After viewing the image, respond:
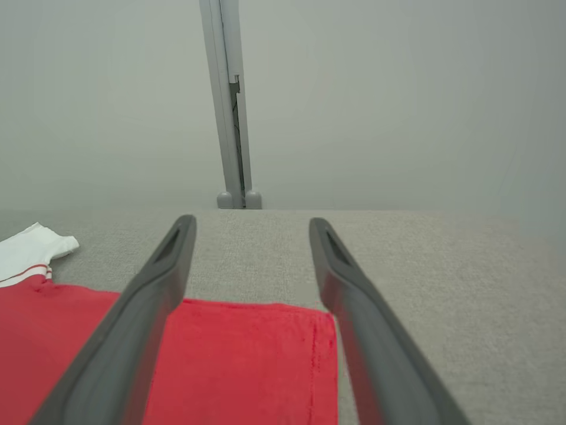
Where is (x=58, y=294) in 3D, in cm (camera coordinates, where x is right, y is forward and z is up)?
(-20.9, 24.5, -7.6)

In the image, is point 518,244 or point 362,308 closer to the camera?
point 362,308

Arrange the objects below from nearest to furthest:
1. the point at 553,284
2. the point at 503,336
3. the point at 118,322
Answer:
the point at 118,322, the point at 503,336, the point at 553,284

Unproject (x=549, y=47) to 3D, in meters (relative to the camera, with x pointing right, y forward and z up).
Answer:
(0.452, 0.496, 0.279)

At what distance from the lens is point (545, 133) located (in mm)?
575

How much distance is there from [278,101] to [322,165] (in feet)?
0.555

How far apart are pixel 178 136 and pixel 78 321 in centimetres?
48.0

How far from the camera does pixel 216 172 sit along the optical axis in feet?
2.189

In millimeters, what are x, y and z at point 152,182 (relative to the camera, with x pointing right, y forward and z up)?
(-324, 685, 77)

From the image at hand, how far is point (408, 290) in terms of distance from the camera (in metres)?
0.270

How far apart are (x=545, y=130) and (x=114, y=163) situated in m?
0.923

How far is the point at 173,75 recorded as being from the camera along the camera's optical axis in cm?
55.0

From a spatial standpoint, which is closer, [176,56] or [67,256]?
[67,256]

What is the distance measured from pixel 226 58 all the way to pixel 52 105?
418 mm

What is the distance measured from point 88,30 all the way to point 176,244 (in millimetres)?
655

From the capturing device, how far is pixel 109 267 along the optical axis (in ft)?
0.951

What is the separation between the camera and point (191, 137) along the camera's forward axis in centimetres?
62.1

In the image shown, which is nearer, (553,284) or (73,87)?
(553,284)

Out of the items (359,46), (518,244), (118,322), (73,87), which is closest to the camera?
(118,322)

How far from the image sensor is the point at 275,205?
2.331ft

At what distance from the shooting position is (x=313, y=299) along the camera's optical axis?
0.842 feet

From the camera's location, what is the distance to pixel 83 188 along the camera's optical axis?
0.707 m

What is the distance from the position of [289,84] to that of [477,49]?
0.329 m
